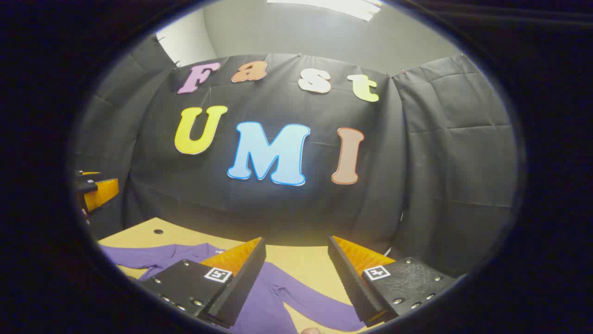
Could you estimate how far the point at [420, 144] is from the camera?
0.612 m.
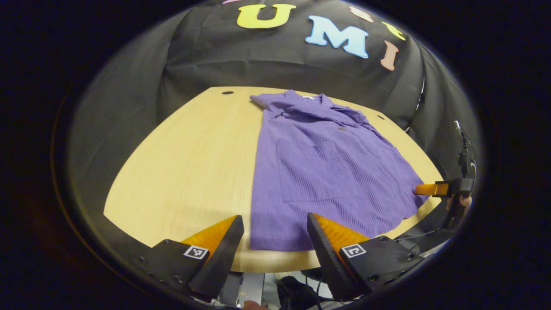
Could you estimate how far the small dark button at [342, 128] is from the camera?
0.352 m.
